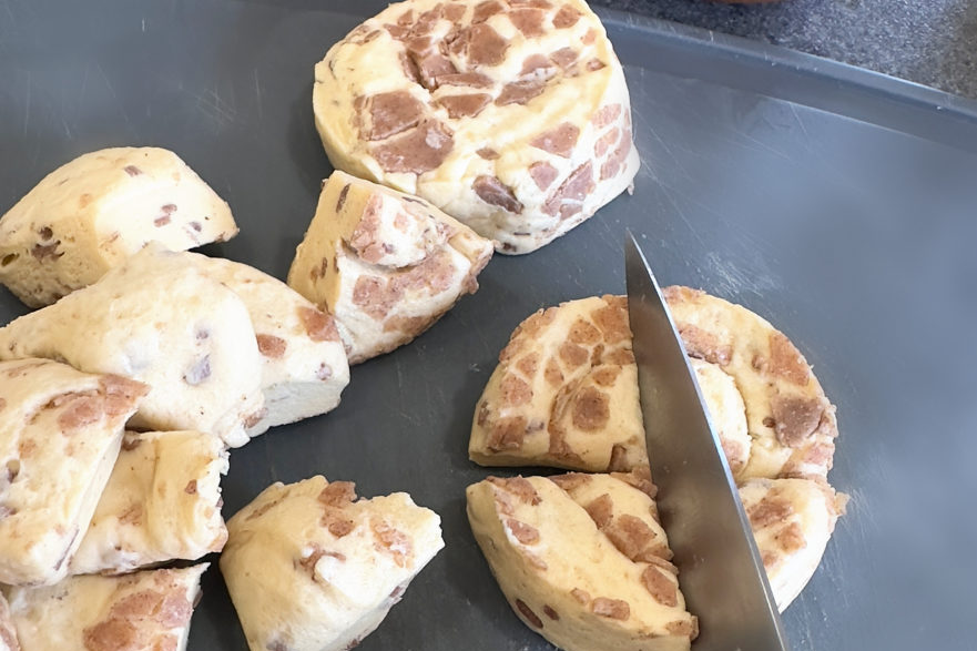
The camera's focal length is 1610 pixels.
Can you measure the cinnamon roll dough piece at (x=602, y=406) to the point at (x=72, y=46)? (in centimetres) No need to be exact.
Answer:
About 14 cm.
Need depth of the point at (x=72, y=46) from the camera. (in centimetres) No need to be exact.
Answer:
About 34 cm.
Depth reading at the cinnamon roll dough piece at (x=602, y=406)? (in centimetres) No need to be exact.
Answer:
About 30 cm.
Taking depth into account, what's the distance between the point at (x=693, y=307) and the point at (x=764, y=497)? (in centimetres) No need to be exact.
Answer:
About 4 cm.
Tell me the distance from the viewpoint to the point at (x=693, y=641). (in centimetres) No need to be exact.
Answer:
About 28 cm.
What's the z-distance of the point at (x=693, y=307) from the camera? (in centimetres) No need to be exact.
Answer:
About 31 cm.
